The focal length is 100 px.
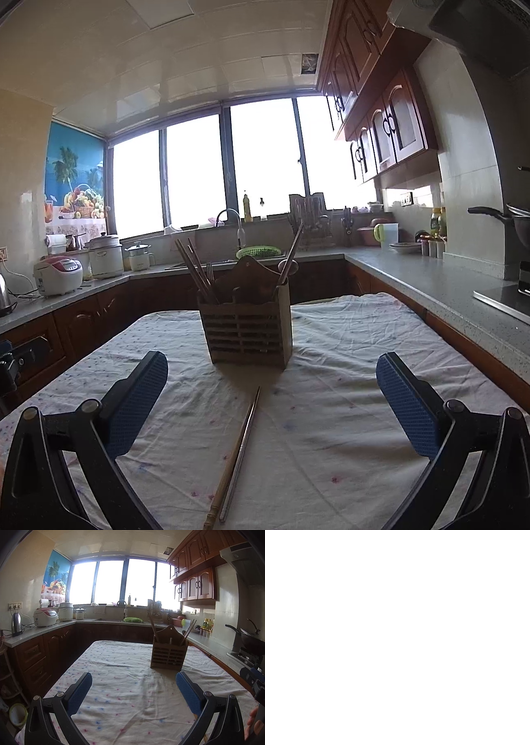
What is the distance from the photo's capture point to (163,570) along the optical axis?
1832mm

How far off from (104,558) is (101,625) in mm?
1556

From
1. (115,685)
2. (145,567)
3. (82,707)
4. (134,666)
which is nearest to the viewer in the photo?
(82,707)

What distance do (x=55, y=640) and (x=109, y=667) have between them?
0.910 metres

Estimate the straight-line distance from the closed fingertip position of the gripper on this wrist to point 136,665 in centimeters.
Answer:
34.4

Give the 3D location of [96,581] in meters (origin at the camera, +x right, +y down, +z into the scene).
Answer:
(-0.722, -1.262, 1.863)

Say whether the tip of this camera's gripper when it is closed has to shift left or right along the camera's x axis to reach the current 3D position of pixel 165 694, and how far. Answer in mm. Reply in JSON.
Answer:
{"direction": "right", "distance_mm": 107}

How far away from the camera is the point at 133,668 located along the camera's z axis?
441mm

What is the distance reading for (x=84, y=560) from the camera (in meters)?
1.626

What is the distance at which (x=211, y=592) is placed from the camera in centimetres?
85.4

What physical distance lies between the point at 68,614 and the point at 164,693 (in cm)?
156.2

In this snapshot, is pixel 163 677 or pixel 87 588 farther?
pixel 87 588

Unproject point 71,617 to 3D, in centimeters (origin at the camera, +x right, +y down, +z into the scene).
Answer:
(-90.5, -36.6, 138.4)

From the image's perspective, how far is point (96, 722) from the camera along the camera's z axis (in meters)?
0.171

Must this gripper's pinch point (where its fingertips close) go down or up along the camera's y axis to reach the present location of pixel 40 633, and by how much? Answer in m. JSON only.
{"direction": "up", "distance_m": 0.112}

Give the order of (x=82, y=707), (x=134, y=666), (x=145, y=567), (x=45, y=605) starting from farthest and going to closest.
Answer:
1. (x=145, y=567)
2. (x=45, y=605)
3. (x=134, y=666)
4. (x=82, y=707)

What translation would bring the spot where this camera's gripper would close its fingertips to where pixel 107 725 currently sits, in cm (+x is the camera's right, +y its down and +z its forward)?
(-5.1, 14.1, 3.7)

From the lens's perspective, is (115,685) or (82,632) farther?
(82,632)

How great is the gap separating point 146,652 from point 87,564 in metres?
2.335

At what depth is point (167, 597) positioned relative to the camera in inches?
78.87

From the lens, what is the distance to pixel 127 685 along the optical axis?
326mm

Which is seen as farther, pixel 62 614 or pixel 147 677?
pixel 62 614

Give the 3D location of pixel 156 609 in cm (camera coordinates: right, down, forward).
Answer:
(48.0, -61.0, 191.8)

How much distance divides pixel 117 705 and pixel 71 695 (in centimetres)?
20.6

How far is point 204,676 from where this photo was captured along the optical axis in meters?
0.384

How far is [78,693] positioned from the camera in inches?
2.86

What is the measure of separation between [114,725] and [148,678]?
23.6 centimetres
